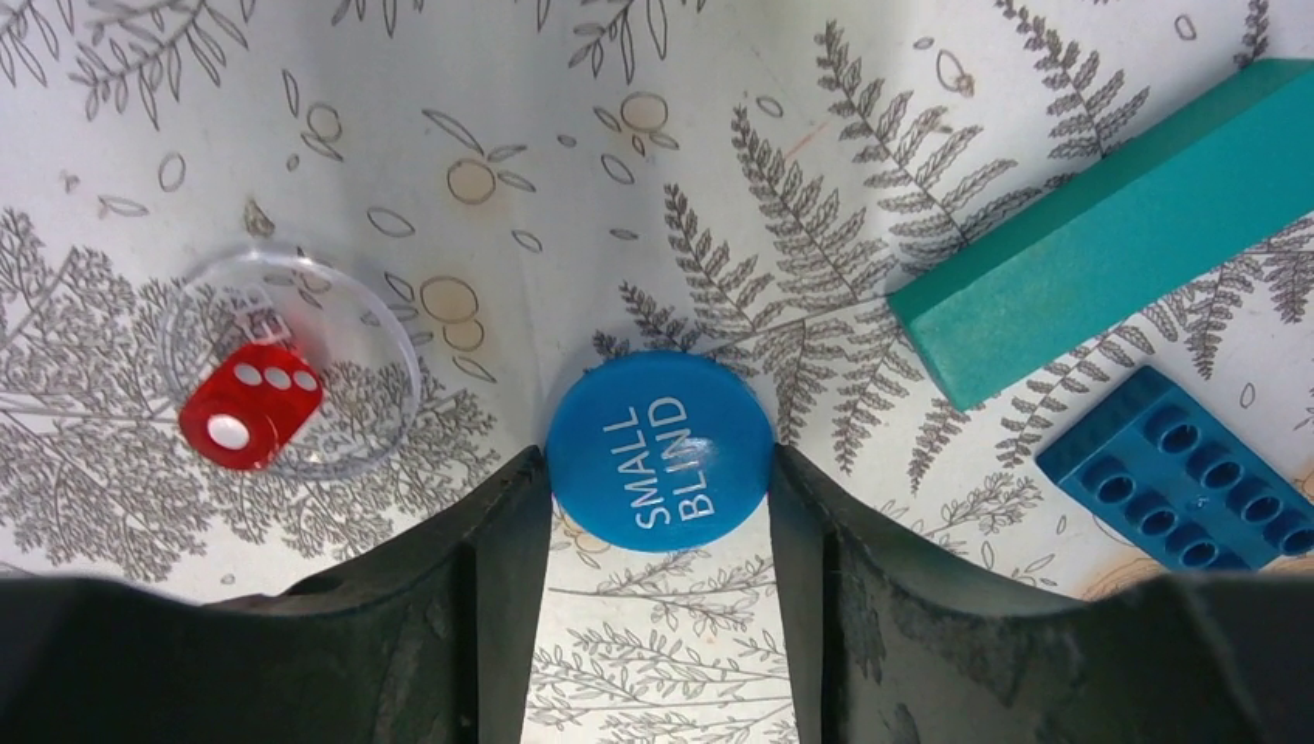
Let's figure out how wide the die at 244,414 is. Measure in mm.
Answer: Approximately 17 mm.
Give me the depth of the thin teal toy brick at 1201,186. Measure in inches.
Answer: Approximately 4.5 in.
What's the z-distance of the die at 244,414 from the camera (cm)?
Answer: Approximately 11.8 cm.
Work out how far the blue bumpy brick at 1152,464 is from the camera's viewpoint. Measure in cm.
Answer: Approximately 14.5 cm.
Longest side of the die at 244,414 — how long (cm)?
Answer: Approximately 2.4 cm.
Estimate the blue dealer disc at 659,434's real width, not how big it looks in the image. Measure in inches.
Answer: Approximately 1.9 in.
